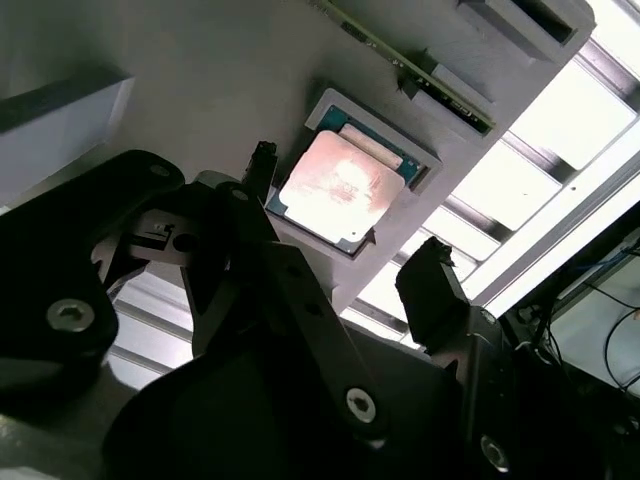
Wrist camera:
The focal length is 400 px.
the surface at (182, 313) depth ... 0.240 meters
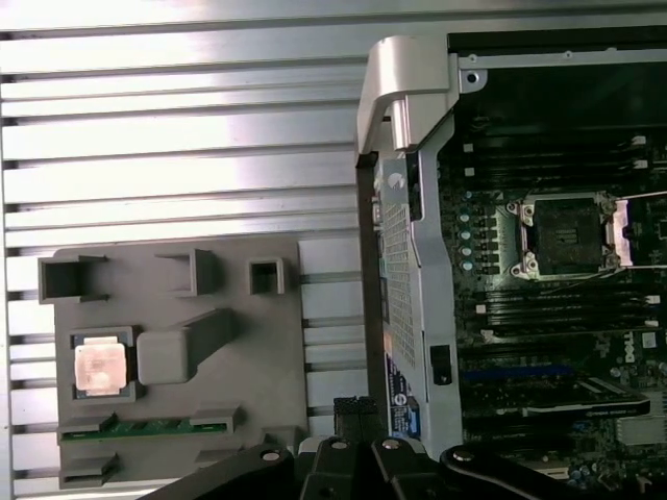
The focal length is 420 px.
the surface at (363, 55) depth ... 0.381 meters
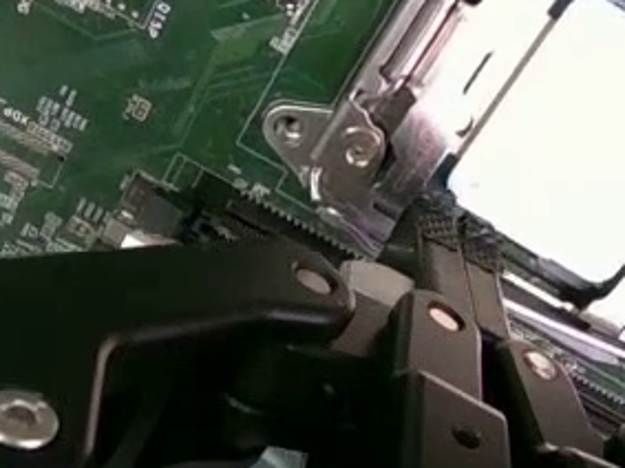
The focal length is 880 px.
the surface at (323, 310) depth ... 0.108 meters
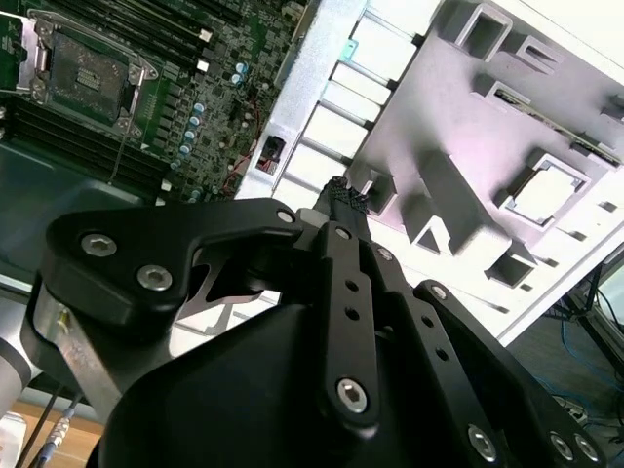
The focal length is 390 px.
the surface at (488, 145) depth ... 0.353 meters
